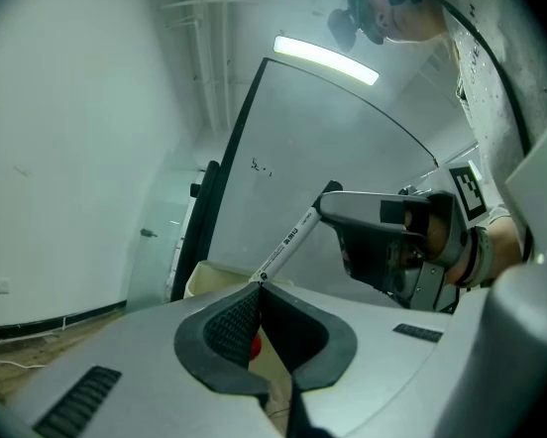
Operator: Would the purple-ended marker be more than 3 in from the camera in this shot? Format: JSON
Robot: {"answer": null}
